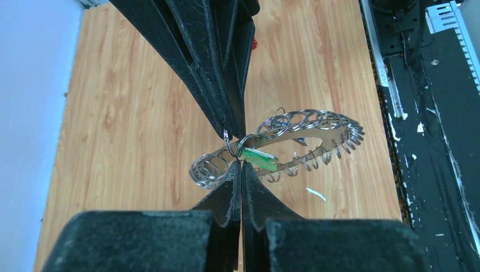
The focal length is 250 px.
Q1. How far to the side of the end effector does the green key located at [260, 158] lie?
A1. 1.1 centimetres right

